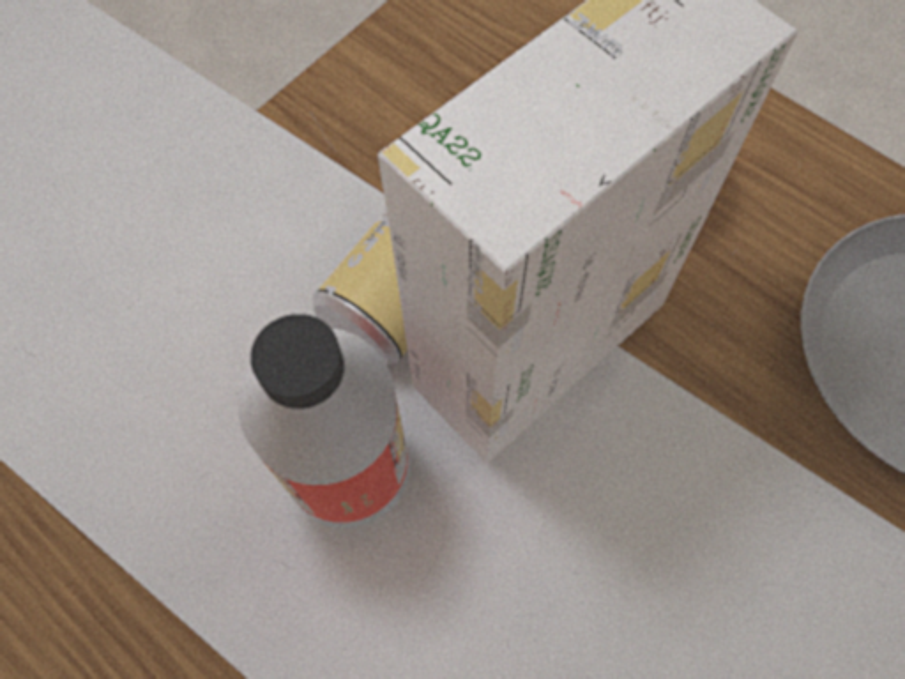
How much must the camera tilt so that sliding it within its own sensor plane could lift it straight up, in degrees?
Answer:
66
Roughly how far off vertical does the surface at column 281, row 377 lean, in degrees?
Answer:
90
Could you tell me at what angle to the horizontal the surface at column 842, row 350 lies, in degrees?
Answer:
0
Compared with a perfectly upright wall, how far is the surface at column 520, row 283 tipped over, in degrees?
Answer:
0
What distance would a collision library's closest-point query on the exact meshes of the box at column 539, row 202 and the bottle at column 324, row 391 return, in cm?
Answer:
2.1
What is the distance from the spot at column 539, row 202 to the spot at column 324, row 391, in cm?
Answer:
9.7
